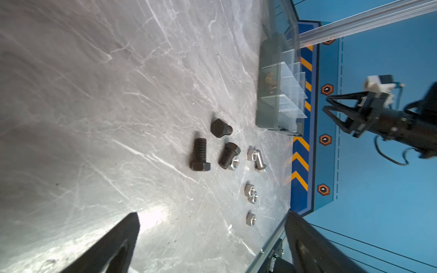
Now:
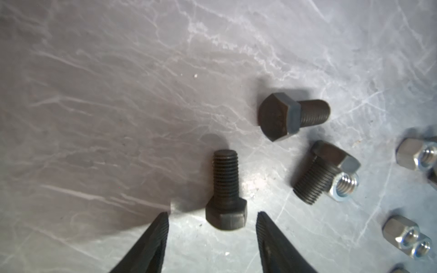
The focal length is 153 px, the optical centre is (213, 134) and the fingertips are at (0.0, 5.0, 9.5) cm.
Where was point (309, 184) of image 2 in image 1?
[226, 159]
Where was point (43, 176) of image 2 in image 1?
[115, 133]
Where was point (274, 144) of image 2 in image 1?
[214, 141]
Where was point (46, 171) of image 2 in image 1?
[118, 131]
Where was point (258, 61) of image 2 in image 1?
[212, 105]
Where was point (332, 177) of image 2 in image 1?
[233, 157]
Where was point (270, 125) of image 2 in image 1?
[217, 130]
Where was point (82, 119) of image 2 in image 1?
[146, 107]
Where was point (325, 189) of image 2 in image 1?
[229, 164]
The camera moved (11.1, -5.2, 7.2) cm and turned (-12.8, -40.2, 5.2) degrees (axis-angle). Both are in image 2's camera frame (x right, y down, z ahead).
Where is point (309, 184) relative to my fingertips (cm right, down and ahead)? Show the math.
Same point in image 1: (226, 159)
Lens distortion: small
Corrected for the turn = (226, 159) rotated by (12.8, 40.2, -5.2) degrees = (367, 118)
Shift in y = 118 - 184 = -66 px
Pixels from centre = 118 - 134 = -16 px
Depth = (focal length × move down - pixels from centre × move ahead) / shift = (153 × (-5.2) - (-16) × 7.2) / (-66) = (-795.6 - (-115.2)) / (-66) = -680.4 / (-66) = 10.3 cm
Right of the camera ≈ 6.5 cm
Down from the camera ≈ 3.2 cm
From the fingertips = (right, down, depth) - fingertips = (6.5, 3.2, 10.3) - (0.0, 5.0, 9.5) = (6.5, -1.8, 0.8) cm
Would the fingertips close on that exact spot? no
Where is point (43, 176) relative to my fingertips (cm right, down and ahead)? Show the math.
Same point in image 1: (115, 133)
Lens distortion: small
Corrected for the turn = (115, 133) rotated by (12.8, 40.2, -5.2) degrees = (232, 103)
Shift in x = 232 - 43 = 189 px
Pixels from centre = 232 - 213 = 19 px
Depth = (focal length × move right - pixels from centre × move ahead) / shift = (153 × 11.1 - 19 × 7.2) / 189 = (1698.3 - 136.8) / 189 = 1561.5 / 189 = 8.3 cm
Right of the camera ≈ -9.3 cm
Down from the camera ≈ 2.1 cm
From the fingertips = (right, down, depth) - fingertips = (-9.3, 2.1, 8.3) - (0.0, 5.0, 9.5) = (-9.3, -2.9, -1.2) cm
Would the fingertips close on that exact spot? no
